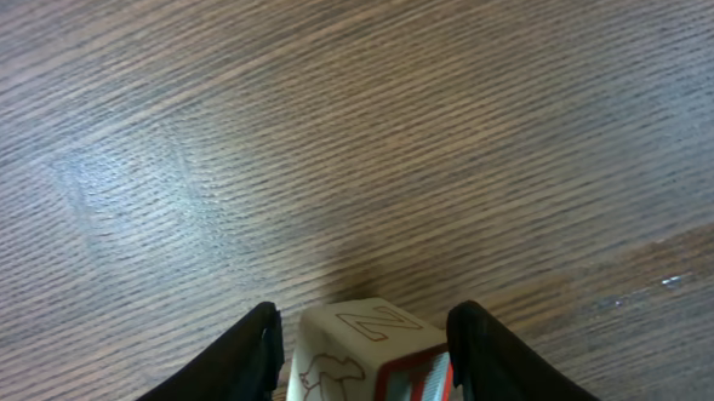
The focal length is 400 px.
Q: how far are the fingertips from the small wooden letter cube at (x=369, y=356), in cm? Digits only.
1.2
